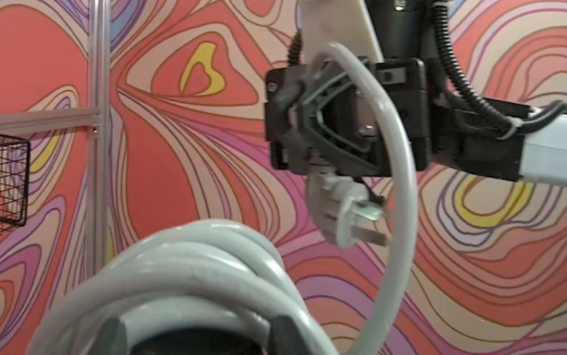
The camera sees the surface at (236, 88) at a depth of eighty-one centimetres.
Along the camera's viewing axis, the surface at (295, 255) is eighty-five centimetres out.
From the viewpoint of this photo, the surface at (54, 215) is seventy-seven centimetres away.
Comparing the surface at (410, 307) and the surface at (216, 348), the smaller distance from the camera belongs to the surface at (216, 348).
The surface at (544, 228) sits eighty centimetres from the camera.
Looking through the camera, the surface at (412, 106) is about thirty centimetres away.
